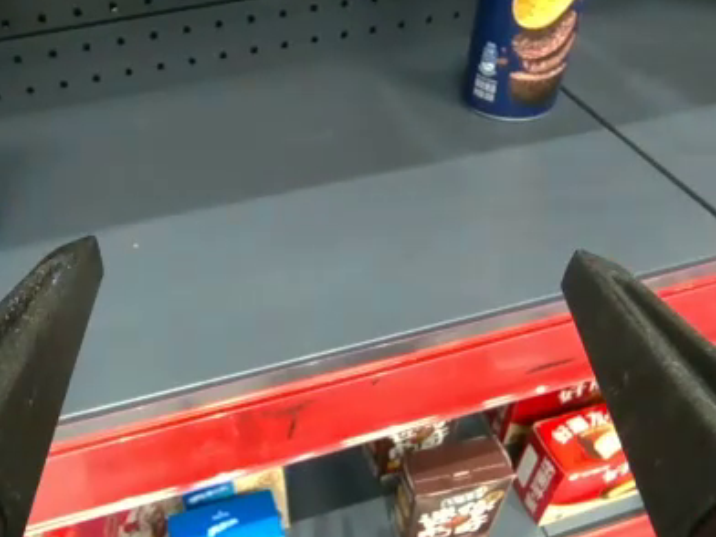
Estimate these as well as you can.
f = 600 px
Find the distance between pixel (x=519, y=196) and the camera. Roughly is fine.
approximately 36 cm
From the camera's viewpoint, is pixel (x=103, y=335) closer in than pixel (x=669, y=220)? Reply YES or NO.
YES
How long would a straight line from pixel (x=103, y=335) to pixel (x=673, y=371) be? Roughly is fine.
approximately 24 cm
